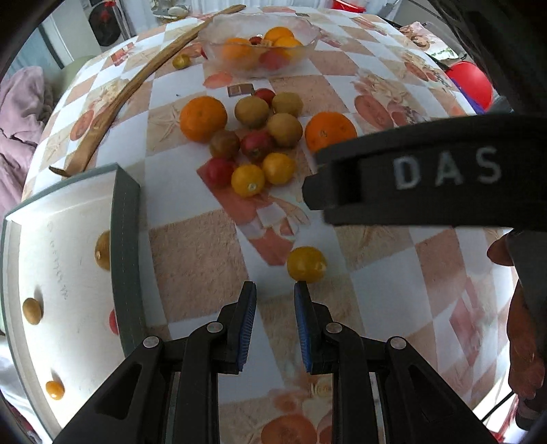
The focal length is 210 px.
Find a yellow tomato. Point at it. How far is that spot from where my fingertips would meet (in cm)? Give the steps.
Where the fingertips would meet: at (275, 288), depth ≈ 13.1 cm
Yellow tomato: at (306, 262), depth ≈ 11.8 cm
Forward = object depth - fingertip depth = 11.8 - 13.1 = -1.3 cm
Right of the fingertips ≈ 1.8 cm
Down from the fingertips ≈ -1.8 cm
Straight-line distance = √(forward² + right² + down²) = √((-1.3)² + 1.8² + (-1.8)²) = 2.9 cm
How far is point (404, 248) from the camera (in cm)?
14.1
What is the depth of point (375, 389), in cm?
11.2
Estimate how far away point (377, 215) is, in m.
0.044
